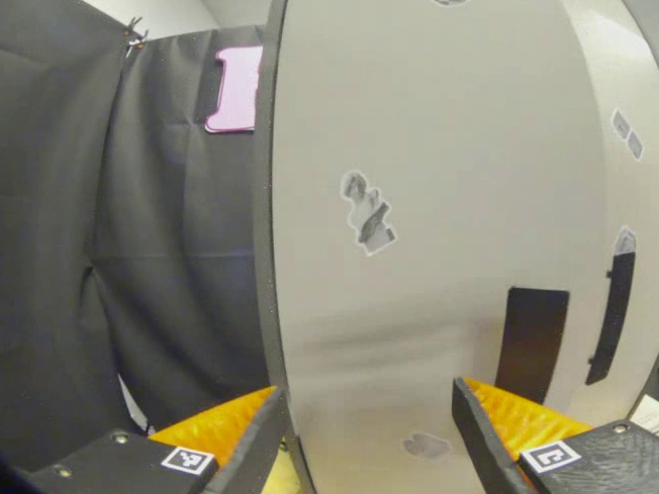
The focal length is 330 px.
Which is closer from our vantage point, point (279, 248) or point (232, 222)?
point (279, 248)

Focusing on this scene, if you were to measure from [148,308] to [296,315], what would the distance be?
66.9 centimetres

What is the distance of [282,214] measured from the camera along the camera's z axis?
0.812 feet

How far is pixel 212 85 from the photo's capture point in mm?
767

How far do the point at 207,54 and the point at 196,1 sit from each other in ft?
4.553

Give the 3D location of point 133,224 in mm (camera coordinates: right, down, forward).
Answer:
(-515, -56, 735)

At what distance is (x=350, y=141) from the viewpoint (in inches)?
8.98

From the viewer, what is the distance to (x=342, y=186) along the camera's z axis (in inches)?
9.17

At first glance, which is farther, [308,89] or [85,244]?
[85,244]

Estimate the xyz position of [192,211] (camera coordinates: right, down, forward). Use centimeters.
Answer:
(-34.6, -9.5, 75.7)

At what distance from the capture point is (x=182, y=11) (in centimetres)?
126.7

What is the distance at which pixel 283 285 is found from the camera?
25.3cm

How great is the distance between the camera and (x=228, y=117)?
2.515 ft

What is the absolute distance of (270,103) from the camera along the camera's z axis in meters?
0.245

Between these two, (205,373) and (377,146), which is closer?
(377,146)

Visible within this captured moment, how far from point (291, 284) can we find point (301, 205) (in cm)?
7.0

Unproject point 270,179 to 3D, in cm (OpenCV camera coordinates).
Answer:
(-4.8, -6.0, 24.9)

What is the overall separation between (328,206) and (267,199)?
0.170 feet

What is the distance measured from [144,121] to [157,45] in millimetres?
351

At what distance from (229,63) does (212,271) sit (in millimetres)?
660

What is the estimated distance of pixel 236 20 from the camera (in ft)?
5.687
